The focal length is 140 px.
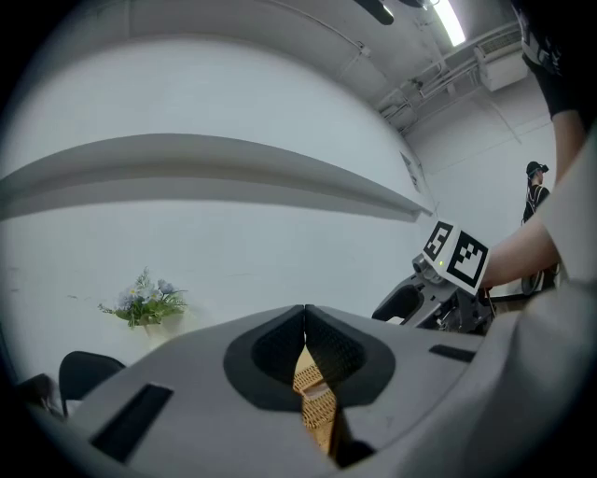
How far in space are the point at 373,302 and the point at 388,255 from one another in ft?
1.329

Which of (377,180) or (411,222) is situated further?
(411,222)

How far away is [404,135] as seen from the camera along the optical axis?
197.8cm

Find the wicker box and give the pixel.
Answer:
[314,406]

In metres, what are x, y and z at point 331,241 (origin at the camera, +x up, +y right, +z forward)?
(-0.021, 0.160, 0.717)

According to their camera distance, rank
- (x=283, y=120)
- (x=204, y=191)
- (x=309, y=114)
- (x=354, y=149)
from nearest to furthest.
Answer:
(x=204, y=191) < (x=283, y=120) < (x=309, y=114) < (x=354, y=149)

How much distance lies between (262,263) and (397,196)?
3.870 ft

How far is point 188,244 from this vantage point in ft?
1.326

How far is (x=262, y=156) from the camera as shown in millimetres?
492

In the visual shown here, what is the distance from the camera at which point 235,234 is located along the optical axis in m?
0.493

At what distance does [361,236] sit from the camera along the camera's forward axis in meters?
0.854

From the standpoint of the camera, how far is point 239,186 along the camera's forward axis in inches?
20.89

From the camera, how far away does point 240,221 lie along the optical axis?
50.9 centimetres

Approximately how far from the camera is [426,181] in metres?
1.833

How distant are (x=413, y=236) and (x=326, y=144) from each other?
1507 millimetres

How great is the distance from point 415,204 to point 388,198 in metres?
0.563

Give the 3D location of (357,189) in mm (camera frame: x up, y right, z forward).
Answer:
(317, 374, 861)

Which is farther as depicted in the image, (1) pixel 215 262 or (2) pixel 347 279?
(2) pixel 347 279
